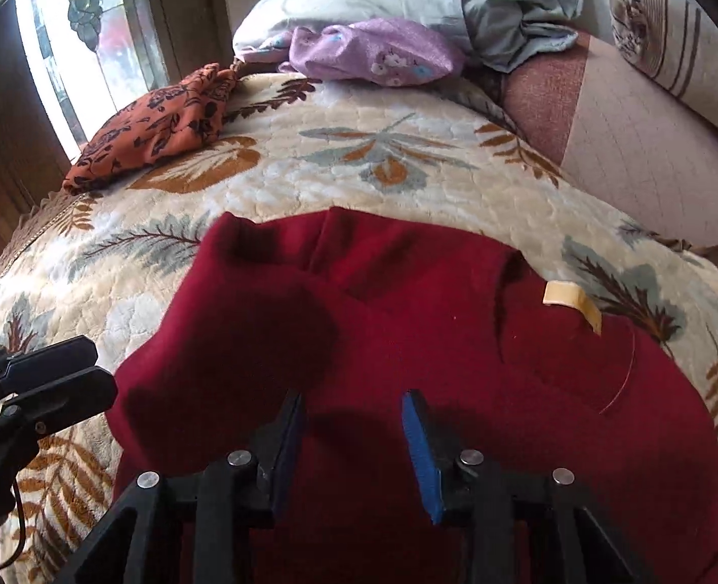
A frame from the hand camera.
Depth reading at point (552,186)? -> 26cm
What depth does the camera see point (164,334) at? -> 13cm
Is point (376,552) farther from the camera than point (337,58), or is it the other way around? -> point (337,58)
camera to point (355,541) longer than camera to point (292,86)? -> nope
